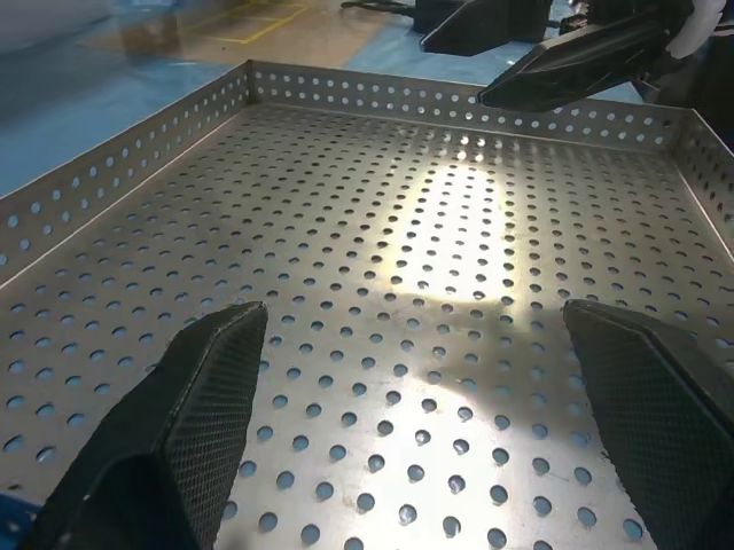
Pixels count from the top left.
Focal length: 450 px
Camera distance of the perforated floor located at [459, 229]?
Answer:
About 0.292m
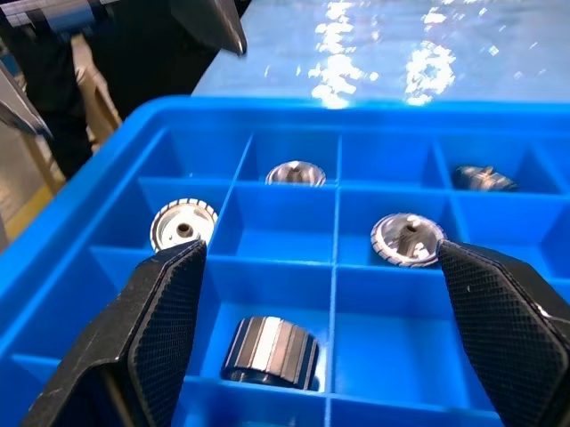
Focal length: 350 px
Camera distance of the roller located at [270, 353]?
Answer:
About 0.124m
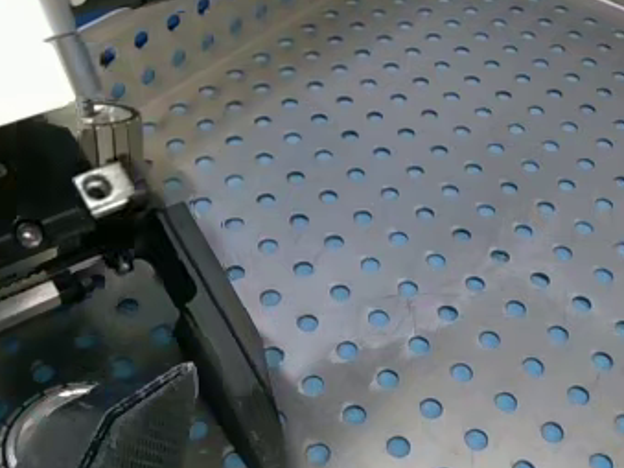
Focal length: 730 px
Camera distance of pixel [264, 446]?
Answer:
About 0.177m
